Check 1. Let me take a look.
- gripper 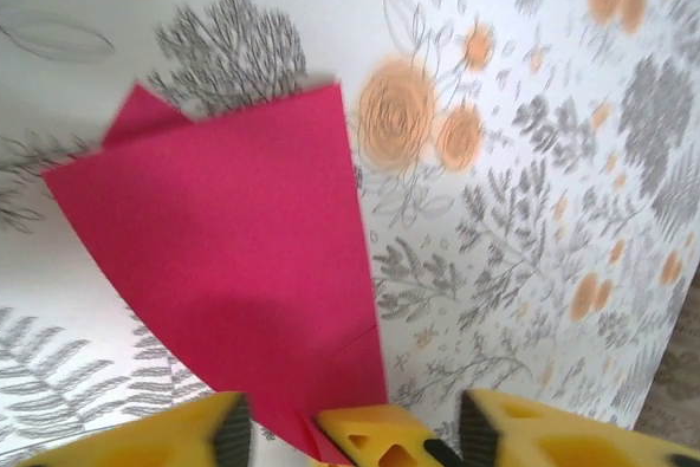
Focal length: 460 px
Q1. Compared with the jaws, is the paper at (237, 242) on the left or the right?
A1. left

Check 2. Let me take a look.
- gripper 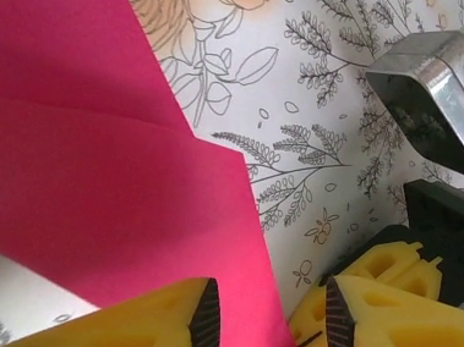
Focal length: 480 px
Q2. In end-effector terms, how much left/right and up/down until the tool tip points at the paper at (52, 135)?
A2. I'd say 48 millimeters left and 24 millimeters up.

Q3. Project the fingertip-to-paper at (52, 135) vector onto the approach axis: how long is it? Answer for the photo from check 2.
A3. Roughly 23 millimeters.

